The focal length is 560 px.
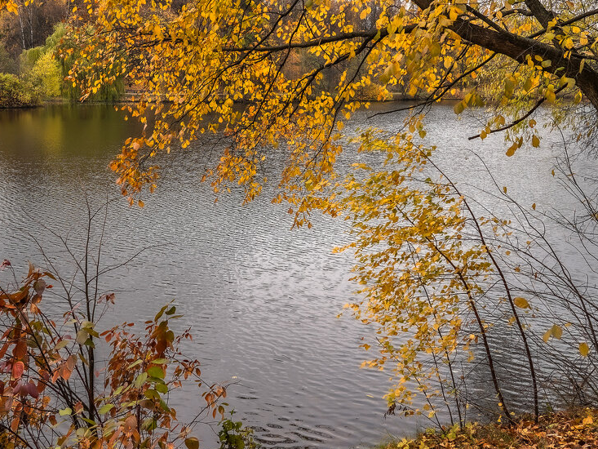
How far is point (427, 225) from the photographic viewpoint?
5950mm

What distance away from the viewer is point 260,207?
17.1 meters

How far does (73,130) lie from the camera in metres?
33.5

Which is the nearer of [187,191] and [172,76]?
[172,76]

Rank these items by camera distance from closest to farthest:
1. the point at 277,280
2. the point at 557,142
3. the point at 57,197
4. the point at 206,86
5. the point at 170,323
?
the point at 206,86 < the point at 170,323 < the point at 277,280 < the point at 57,197 < the point at 557,142

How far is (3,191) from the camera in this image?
18.0m

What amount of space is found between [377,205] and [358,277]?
1125 mm

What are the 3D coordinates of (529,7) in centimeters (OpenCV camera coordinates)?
(212, -200, 515)

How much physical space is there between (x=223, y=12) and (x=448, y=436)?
4726 millimetres

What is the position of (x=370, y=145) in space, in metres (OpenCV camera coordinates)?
(0.80, -0.89, 6.26)

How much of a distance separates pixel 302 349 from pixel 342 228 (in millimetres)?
6026

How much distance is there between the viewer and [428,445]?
5.93m

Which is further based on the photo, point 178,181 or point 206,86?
point 178,181

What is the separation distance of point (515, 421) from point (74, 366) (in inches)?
183

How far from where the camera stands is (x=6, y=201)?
16726 mm

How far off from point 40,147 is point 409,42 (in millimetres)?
27447

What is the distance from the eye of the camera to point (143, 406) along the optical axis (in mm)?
2613

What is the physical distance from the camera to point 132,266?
12281 mm

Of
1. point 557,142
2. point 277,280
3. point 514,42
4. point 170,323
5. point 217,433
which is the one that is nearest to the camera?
point 514,42

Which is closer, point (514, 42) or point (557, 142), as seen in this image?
point (514, 42)

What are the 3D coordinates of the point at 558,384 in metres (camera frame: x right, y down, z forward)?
(3.23, 1.98, 7.37)

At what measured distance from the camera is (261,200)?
700 inches

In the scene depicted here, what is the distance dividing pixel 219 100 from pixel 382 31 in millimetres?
2356
